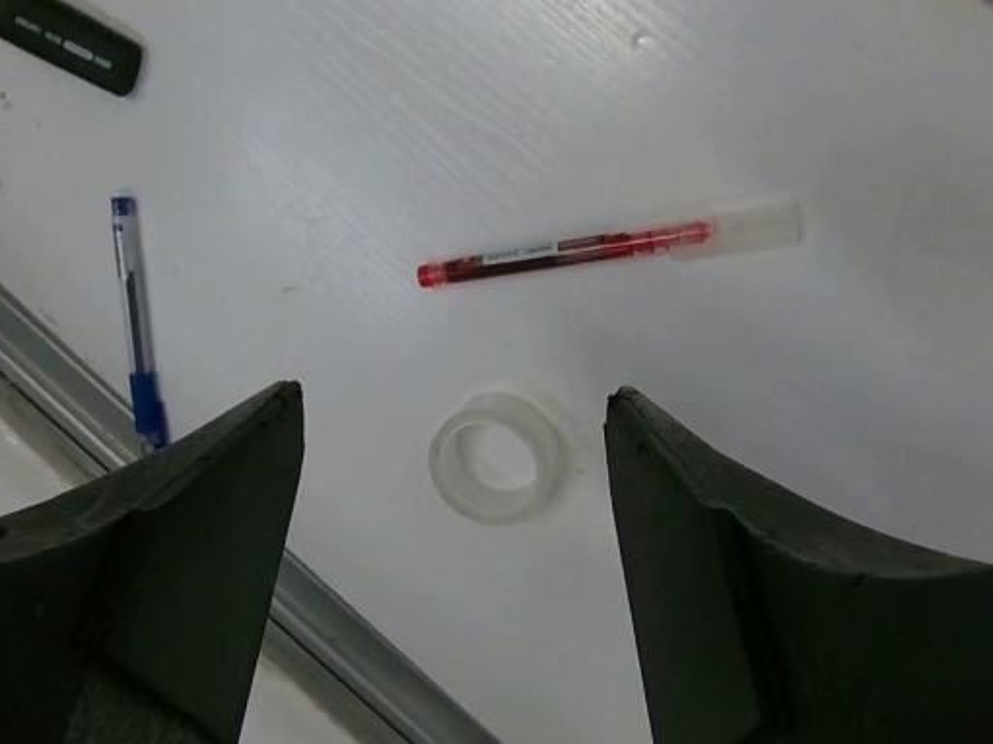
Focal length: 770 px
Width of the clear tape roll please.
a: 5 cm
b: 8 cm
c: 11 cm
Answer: a
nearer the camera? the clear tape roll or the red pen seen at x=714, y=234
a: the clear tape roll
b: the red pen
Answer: b
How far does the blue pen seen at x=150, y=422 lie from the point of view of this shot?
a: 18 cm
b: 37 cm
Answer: b
